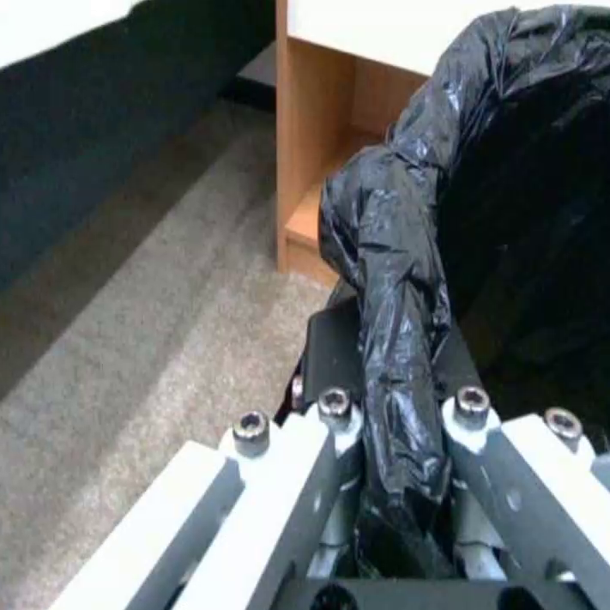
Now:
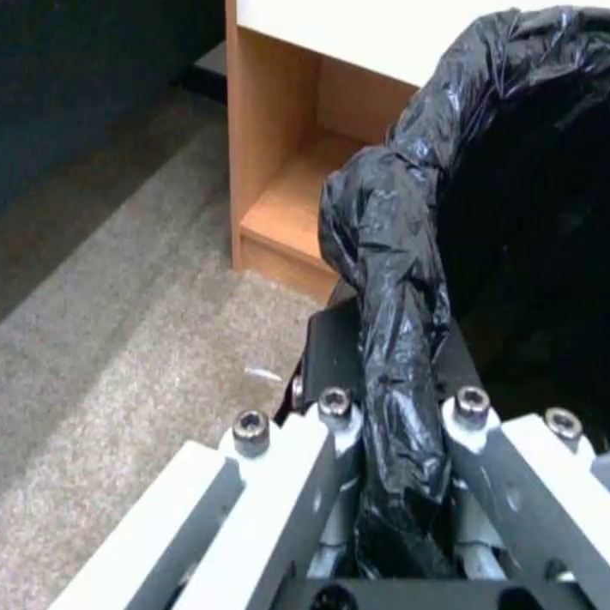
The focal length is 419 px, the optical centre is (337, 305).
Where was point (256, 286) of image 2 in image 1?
[301, 288]
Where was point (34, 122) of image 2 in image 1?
[104, 140]
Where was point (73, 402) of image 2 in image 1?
[137, 403]
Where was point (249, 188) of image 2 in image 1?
[293, 191]
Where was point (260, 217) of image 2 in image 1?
[304, 219]
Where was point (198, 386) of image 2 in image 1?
[252, 385]
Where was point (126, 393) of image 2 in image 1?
[185, 393]
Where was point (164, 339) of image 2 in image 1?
[217, 341]
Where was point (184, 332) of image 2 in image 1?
[235, 334]
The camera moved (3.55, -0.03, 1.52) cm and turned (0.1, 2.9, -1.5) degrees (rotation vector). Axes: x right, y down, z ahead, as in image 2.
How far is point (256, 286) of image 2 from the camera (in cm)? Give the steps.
In image 1: (301, 288)
Lens distortion: small
Corrected for the turn = (301, 288) rotated by (-0.1, -2.9, 1.5) degrees = (280, 287)
Disparity in x = 280 - 256 = 24 px
Pixels from centre = 280 - 337 = -57 px
Depth = (focal length * move right - pixels from centre * move ahead) / disparity = (419 * 3.55 - (-57) * 1.52) / 24 = (1487.45 - (-86.64)) / 24 = 1574.09 / 24 = 65.6 cm
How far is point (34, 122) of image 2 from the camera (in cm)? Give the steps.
In image 1: (104, 140)
Lens distortion: small, but non-square pixels can throw off triangulation
Depth by eye ≈ 39.7 cm
